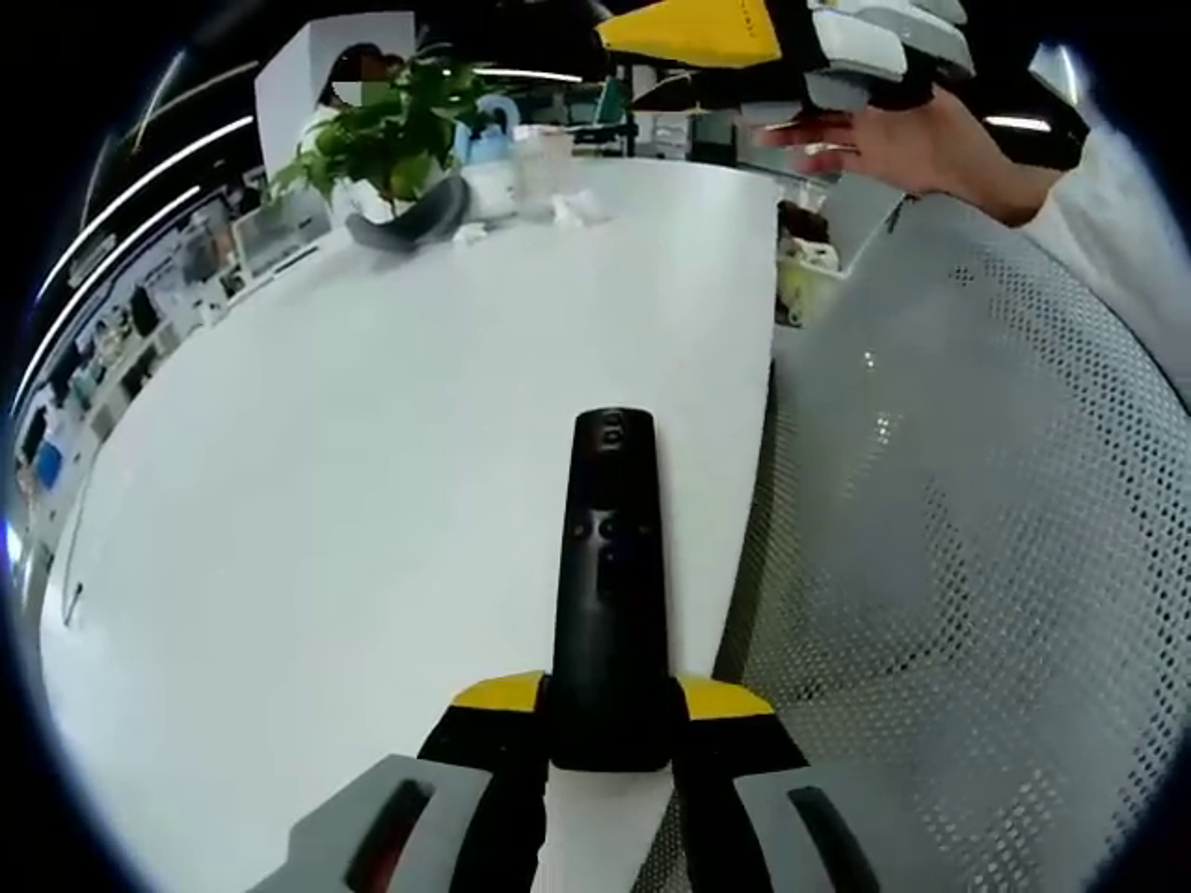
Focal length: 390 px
Can I get the width of the long black remote control at pixel (x=609, y=689)? Reply in plain English.
=> A gripper closing on the long black remote control at pixel (x=609, y=689) needs an opening of about 0.033 meters.
What is the depth value of the long black remote control at pixel (x=609, y=689)? Reply in plain English.
=> The depth of the long black remote control at pixel (x=609, y=689) is 0.097 meters.
